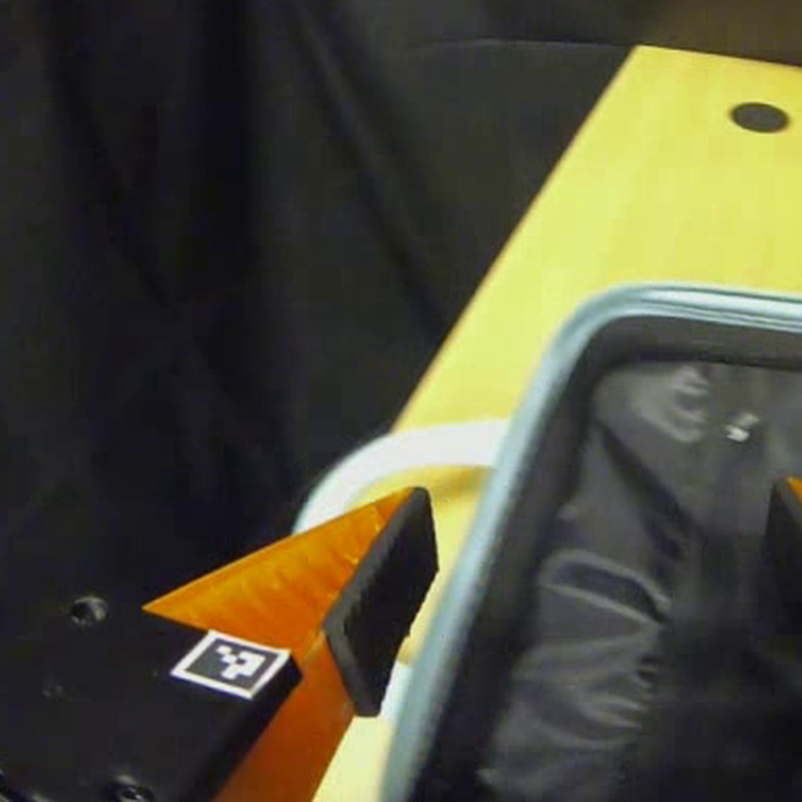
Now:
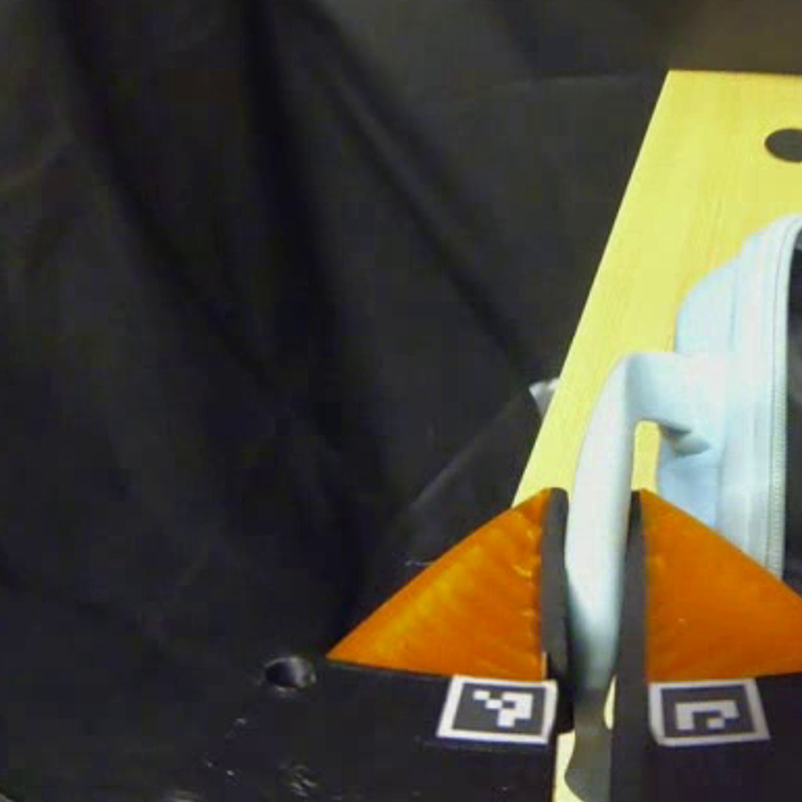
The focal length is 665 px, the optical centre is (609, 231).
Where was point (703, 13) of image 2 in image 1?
out of view
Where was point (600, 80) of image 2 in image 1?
[565, 47]
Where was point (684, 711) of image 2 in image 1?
on the gripper
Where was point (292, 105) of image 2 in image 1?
[251, 25]
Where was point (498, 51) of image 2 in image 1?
out of view
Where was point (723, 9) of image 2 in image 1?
out of view
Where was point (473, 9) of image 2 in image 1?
out of view
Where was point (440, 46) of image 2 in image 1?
out of view
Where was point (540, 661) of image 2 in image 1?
on the gripper
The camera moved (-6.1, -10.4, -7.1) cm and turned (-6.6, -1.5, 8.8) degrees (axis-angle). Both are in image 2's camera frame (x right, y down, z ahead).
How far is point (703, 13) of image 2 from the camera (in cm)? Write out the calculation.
Match in image 1: out of view, so can't triangulate
Depth ≈ 63.0 cm
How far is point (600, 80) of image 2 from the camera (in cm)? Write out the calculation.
Match in image 1: (565, 47)
Lens distortion: too large to triangulate
Depth ≈ 70.0 cm
